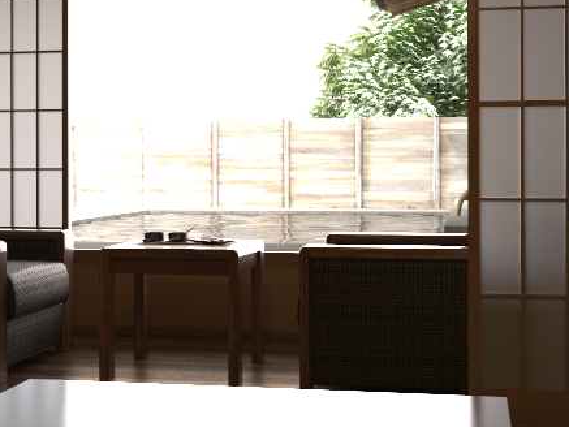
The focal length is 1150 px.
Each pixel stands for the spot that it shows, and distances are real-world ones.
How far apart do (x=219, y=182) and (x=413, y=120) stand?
2.04 m

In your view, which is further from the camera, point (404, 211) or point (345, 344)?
point (404, 211)

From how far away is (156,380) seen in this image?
4.36m

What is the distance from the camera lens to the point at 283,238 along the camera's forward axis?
7.28 m

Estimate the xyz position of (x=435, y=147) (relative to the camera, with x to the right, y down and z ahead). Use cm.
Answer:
(146, -64, 1127)

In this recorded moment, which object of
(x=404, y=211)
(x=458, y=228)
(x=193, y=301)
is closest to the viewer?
(x=193, y=301)

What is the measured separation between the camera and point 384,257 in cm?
399

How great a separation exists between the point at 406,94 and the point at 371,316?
11753mm

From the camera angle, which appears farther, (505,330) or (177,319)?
(505,330)

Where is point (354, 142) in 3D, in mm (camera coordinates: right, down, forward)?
(691, -702, 11419)

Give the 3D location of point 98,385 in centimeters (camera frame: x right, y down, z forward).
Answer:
(-39, 36, 239)

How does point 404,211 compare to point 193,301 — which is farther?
point 404,211

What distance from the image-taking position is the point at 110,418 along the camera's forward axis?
209cm

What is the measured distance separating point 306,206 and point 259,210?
0.71m

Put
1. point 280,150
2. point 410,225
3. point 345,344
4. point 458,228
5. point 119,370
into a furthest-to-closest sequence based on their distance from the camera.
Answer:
point 280,150 > point 410,225 > point 458,228 > point 119,370 > point 345,344

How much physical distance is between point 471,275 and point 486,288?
274cm

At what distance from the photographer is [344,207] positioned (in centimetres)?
1147

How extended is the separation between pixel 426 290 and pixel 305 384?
533 mm

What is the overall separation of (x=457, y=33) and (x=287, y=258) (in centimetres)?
1044

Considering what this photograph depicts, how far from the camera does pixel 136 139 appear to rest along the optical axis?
11769 mm

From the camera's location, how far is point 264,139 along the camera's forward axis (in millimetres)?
11561

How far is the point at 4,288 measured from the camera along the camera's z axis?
14.1 feet

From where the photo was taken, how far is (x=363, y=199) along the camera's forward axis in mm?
11434
